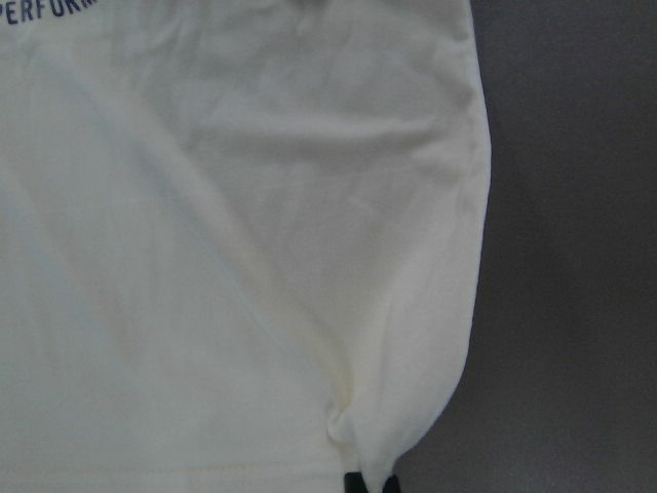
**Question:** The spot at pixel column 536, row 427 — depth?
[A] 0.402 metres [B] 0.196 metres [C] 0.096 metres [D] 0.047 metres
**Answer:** [B]

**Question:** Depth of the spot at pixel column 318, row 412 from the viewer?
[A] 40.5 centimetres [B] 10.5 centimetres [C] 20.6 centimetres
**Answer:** [C]

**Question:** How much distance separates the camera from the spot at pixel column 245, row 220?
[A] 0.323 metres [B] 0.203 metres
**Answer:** [B]

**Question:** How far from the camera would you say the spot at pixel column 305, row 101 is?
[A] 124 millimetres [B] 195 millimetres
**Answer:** [B]

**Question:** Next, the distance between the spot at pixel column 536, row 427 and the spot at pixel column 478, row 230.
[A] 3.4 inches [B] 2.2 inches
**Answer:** [A]

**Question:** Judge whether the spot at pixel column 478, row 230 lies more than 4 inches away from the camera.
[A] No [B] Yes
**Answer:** [B]

